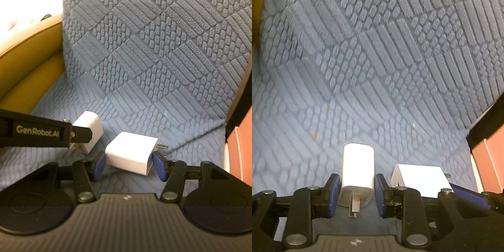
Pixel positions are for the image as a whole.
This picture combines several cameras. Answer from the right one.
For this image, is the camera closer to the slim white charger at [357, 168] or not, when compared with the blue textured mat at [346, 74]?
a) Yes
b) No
a
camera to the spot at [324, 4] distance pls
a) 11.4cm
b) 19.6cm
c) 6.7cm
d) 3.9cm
b
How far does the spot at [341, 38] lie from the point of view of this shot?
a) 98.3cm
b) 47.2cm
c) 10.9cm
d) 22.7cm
d
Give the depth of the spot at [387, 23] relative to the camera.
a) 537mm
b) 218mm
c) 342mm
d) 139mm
b
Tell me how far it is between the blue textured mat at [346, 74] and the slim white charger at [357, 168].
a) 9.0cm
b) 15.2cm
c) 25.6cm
b
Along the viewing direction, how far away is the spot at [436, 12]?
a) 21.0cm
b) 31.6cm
a
